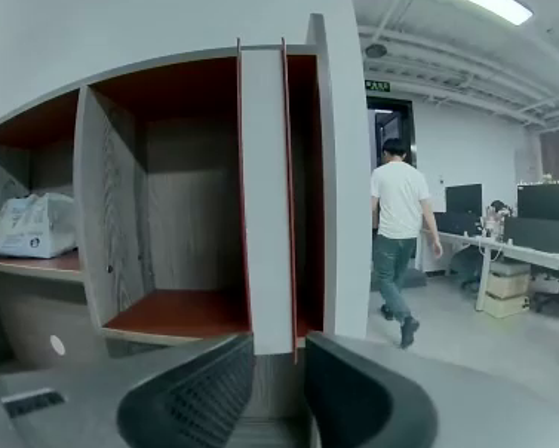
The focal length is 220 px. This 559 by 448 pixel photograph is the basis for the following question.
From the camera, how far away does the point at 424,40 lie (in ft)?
5.307

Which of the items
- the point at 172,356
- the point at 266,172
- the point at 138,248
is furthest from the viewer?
the point at 138,248

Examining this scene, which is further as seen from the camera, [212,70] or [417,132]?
[417,132]

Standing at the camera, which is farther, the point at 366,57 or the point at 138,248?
the point at 366,57

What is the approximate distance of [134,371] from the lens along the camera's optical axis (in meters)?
0.061

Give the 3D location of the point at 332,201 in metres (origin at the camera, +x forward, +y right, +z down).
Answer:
(0.194, 0.047, -0.020)

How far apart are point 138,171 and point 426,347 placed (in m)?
2.088

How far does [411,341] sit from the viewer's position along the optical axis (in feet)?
4.992

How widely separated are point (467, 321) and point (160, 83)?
2621mm

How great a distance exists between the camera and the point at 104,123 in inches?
8.22

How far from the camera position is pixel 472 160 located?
2770mm

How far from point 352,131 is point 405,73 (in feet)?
10.531

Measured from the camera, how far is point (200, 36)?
11.56 inches

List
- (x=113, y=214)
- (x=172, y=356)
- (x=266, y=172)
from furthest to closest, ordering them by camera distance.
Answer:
(x=113, y=214) → (x=266, y=172) → (x=172, y=356)

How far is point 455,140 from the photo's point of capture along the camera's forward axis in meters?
2.757

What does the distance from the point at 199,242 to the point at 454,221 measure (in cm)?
292.8

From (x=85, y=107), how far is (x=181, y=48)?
0.210 metres

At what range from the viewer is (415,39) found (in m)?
1.615

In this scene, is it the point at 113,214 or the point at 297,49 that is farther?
the point at 113,214

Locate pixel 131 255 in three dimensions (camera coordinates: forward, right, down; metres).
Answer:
(0.271, -0.203, 0.044)

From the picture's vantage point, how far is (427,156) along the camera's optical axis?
280.3 cm

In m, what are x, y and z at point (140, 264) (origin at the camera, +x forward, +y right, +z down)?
(0.291, -0.202, 0.060)

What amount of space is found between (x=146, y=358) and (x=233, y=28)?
0.436 meters
